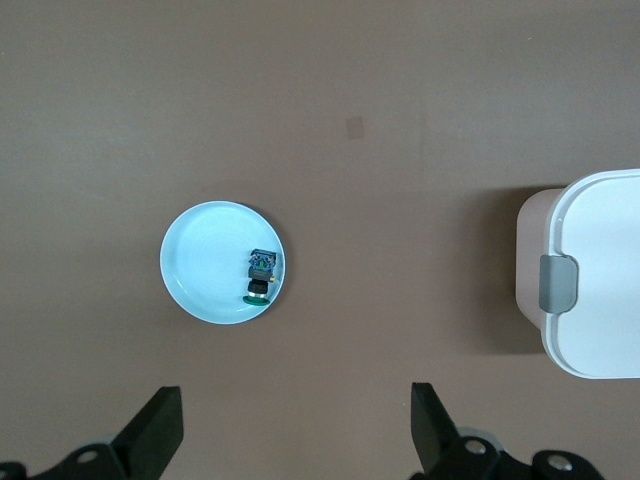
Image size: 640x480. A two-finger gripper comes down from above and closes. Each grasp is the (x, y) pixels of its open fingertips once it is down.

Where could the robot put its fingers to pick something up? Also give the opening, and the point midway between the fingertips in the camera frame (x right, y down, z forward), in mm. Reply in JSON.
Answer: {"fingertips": [[243, 288], [265, 316]], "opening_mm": 54, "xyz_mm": [-103, 87, 583]}

